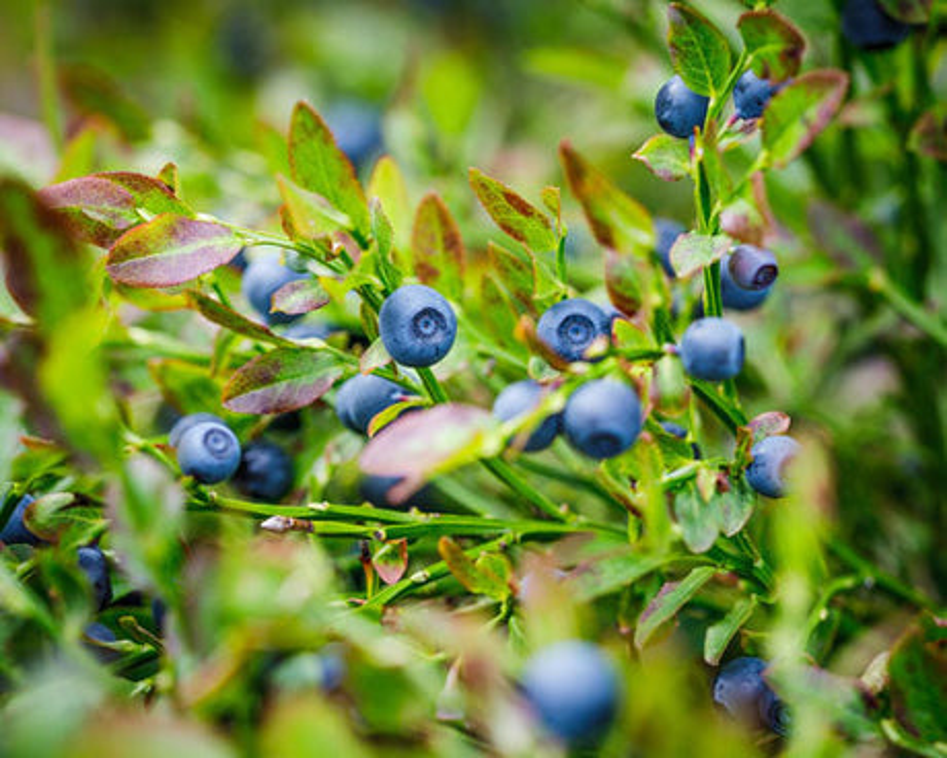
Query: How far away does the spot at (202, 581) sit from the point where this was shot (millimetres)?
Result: 120 millimetres.
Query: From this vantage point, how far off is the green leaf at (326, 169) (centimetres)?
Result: 14.6 centimetres.
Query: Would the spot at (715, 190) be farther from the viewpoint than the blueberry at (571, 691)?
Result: Yep.
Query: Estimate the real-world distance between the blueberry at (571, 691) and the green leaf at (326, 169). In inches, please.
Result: 2.5 inches.
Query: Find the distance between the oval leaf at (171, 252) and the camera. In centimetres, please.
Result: 14.2 centimetres.
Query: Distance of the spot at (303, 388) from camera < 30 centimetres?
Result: Yep.
